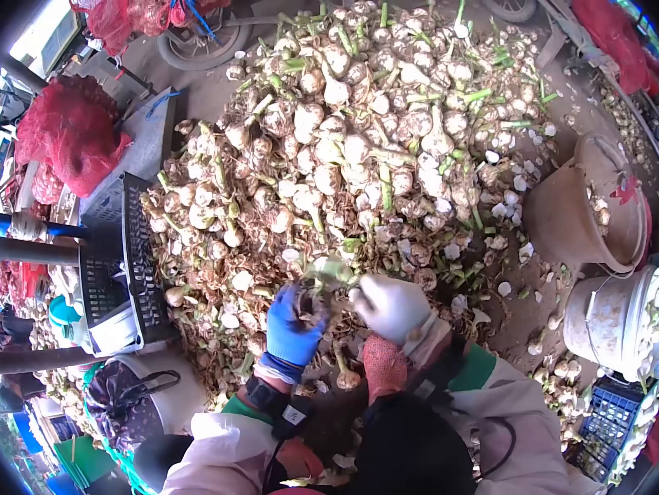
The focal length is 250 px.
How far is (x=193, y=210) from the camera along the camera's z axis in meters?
0.479

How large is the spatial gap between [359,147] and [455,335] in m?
0.327

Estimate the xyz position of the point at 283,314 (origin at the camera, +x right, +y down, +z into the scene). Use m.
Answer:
(-0.058, 0.083, 0.306)

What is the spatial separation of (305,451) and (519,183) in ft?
2.870

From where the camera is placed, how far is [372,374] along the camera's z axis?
495 mm

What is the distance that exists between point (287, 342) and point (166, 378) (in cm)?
37.9

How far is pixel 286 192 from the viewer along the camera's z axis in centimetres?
50.4

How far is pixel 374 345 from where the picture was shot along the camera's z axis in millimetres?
509

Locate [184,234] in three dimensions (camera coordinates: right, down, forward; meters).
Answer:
(-0.317, -0.031, 0.491)

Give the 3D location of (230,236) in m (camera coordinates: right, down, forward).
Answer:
(-0.212, -0.024, 0.516)

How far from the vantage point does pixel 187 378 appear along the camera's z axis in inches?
19.35

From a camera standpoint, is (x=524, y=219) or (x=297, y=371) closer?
(x=297, y=371)

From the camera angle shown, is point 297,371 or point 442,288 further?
point 442,288

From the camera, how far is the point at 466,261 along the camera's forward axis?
0.528 metres

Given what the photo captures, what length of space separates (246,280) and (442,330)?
39.2 centimetres

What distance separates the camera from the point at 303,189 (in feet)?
1.605

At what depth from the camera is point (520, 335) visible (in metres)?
0.492

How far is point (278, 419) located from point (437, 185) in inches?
19.49

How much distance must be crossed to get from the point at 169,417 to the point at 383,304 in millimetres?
515

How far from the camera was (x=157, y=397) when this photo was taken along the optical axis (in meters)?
0.365
